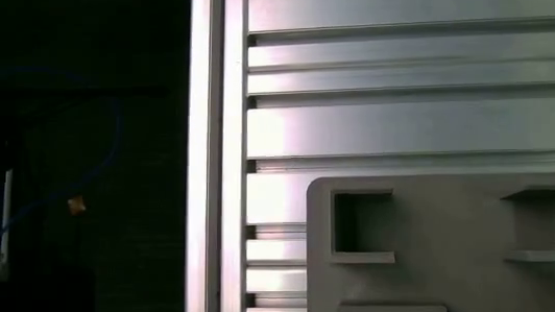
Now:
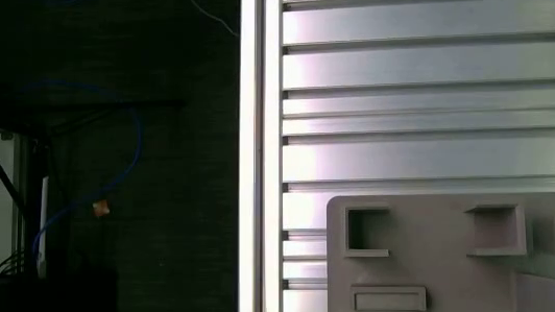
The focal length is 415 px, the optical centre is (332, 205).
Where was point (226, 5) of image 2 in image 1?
out of view
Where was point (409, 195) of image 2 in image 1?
[422, 175]
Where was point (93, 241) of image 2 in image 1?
[67, 240]
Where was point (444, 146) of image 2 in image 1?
[471, 108]
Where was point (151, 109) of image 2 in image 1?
[131, 97]
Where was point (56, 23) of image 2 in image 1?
[28, 4]
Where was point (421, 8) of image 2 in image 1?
out of view
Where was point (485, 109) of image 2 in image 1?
[527, 55]
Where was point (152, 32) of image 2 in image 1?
[132, 15]
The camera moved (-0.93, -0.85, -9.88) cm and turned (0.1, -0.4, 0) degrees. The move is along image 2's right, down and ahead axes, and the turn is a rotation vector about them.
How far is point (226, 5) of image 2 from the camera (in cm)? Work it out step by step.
Same point in image 1: out of view, so can't triangulate
Estimated depth: about 134.2 cm
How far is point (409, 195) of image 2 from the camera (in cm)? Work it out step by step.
Same point in image 1: (422, 175)
Lens distortion: small
Without the rotation = (422, 175) rotated by (-0.1, 0.4, 0) degrees = (425, 176)
Parallax in y = 176 - 195 = -19 px
Pixels from centre = 176 - 205 = -29 px
Depth = (focal length * move down - pixels from centre * move ahead) / parallax = (415 * (-0.85) - (-29) * (-9.88)) / (-19) = (-352.75 - 286.52) / (-19) = -639.27 / (-19) = 33.6 cm
